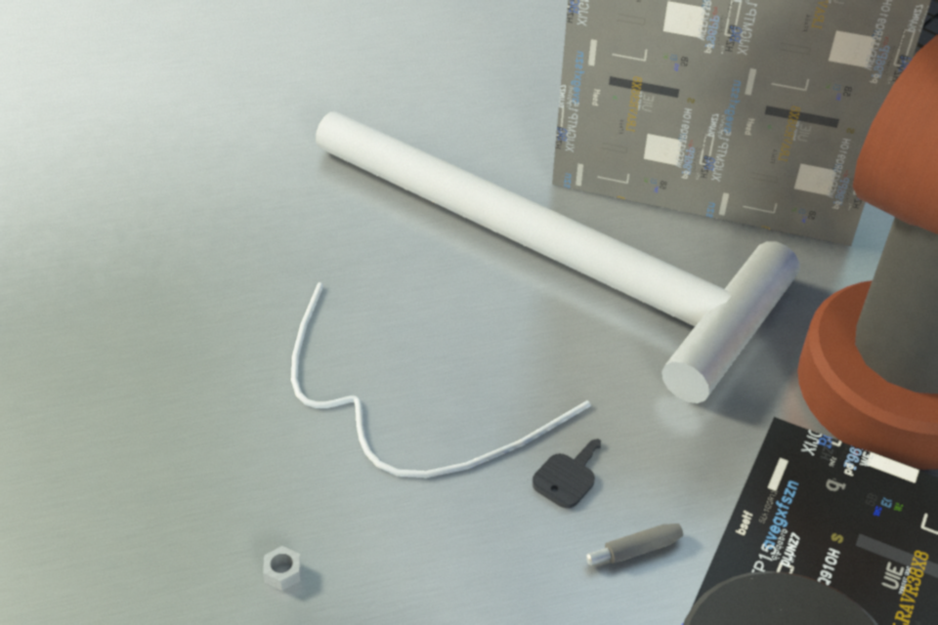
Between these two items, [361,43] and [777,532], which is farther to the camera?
[361,43]

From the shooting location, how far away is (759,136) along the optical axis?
0.70 metres

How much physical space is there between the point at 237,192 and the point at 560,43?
0.26m

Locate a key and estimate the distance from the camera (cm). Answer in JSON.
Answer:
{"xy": [566, 477], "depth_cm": 61.3}

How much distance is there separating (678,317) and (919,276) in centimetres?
14.6

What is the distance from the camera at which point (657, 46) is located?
0.68 metres

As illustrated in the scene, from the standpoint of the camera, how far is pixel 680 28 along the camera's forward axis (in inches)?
26.31

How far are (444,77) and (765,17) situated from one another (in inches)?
10.15

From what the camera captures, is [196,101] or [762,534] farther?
[196,101]

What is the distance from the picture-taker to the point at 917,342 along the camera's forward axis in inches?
23.31

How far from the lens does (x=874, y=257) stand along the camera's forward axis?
28.74 inches

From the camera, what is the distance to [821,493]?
1.912ft

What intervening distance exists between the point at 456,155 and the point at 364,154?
6.3cm

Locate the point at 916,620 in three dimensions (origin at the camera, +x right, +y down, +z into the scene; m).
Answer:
(0.190, 0.131, 0.538)

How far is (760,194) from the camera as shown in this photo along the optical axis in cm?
72.8

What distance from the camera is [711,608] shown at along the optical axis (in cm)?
40.4

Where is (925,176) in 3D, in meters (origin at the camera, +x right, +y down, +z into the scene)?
(0.191, -0.057, 0.528)

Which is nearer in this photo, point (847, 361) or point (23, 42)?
point (847, 361)
